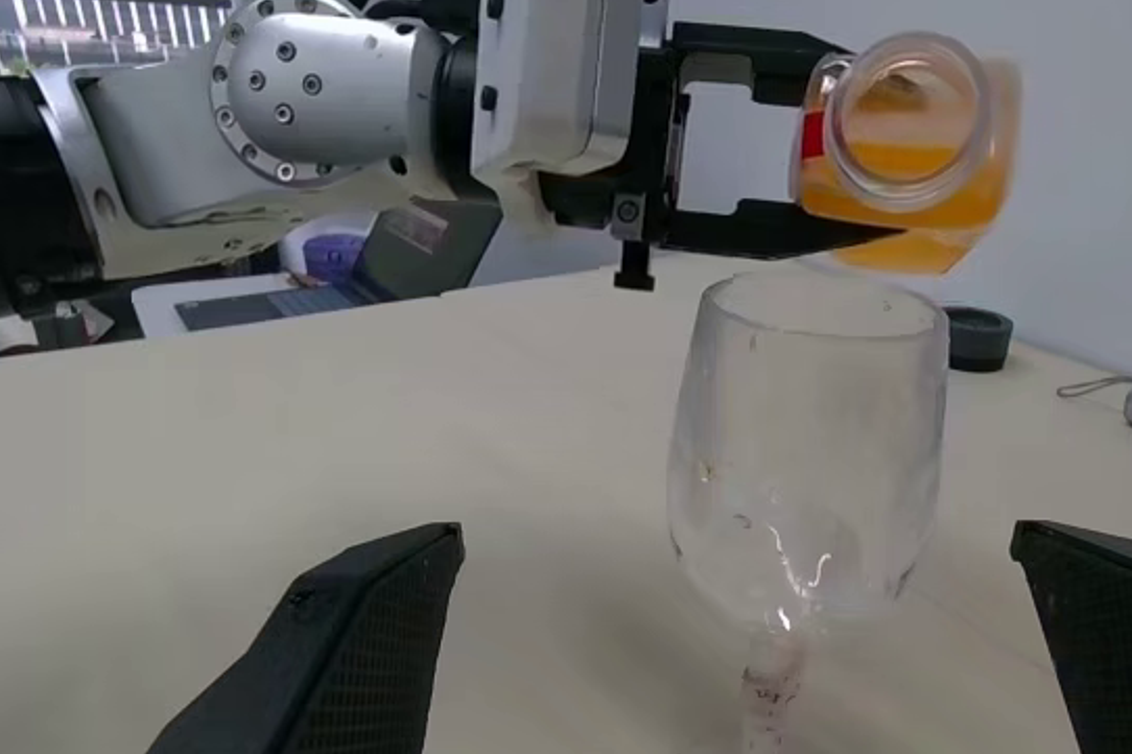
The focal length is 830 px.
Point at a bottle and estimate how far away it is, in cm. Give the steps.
Location: (909, 124)
Endpoints: (799, 134), (1011, 169)
Apparent span = sqrt((1011 - 799)^2 + (169 - 134)^2) = 215 px
Real span ≈ 5.8 cm
Depth = focal length * real span / apparent span = 830 * 5.8 / 215 = 22.4 cm
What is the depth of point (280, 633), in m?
0.071
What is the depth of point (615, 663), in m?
0.340
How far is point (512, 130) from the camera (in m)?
0.200
